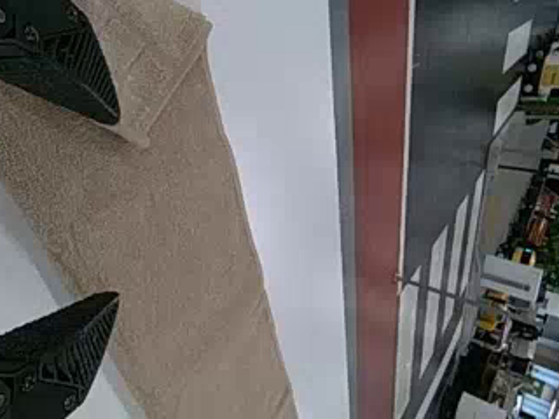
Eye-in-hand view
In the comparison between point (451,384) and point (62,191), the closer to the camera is point (62,191).
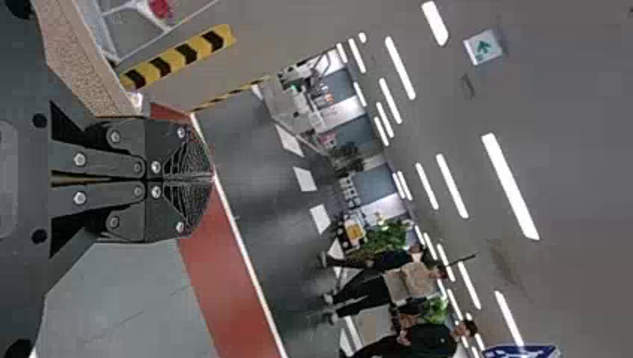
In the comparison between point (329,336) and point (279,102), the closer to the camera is point (329,336).
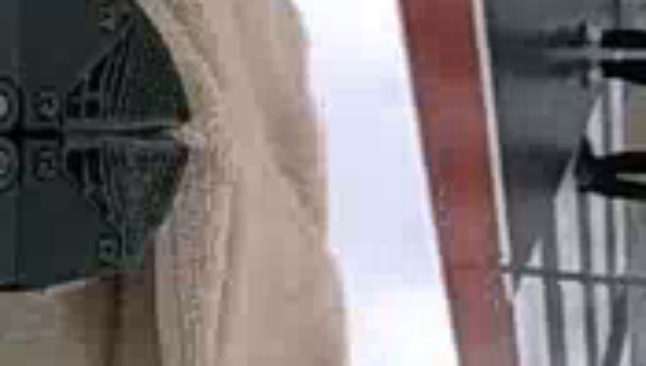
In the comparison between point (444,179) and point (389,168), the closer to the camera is point (389,168).
